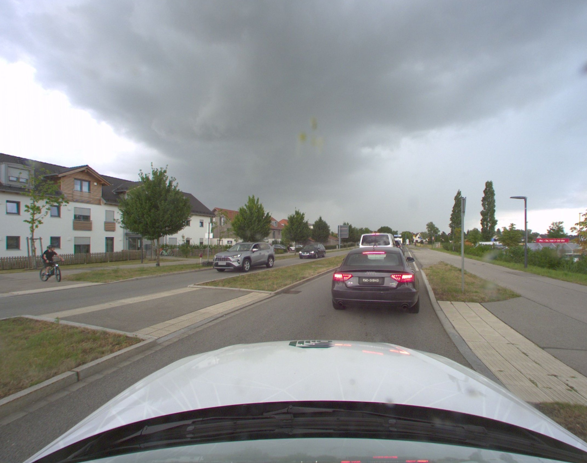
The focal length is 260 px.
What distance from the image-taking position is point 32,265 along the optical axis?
2093cm

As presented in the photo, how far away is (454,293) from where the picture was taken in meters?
6.75

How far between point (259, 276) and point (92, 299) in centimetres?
539

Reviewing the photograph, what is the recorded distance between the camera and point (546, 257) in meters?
17.9

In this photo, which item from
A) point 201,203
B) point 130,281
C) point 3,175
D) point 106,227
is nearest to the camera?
point 130,281

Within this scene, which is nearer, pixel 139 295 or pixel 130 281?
pixel 139 295

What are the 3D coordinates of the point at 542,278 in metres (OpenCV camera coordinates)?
(10.21, 1.90, 10.29)

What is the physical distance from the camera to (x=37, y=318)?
5465 mm

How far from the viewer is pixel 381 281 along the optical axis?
16.0 feet

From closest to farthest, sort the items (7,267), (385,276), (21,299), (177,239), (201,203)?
(385,276) < (21,299) < (7,267) < (177,239) < (201,203)

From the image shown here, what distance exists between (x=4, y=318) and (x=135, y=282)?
17.7ft

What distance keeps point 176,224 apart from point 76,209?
639 inches

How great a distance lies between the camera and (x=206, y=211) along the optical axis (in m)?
44.1

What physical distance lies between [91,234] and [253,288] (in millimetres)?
27809

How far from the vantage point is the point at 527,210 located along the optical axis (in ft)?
45.8

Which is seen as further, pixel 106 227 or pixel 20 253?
pixel 106 227

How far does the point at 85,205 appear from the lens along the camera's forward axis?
91.7 feet

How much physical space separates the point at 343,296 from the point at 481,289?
197 inches

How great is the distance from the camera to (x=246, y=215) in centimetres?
2848

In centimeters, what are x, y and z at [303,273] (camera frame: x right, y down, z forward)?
(47, 184, 1158)

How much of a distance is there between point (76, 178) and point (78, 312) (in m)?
27.8

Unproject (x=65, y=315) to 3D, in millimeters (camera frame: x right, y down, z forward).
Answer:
(-4846, 1769, 5861)

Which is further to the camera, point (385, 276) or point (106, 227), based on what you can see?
point (106, 227)
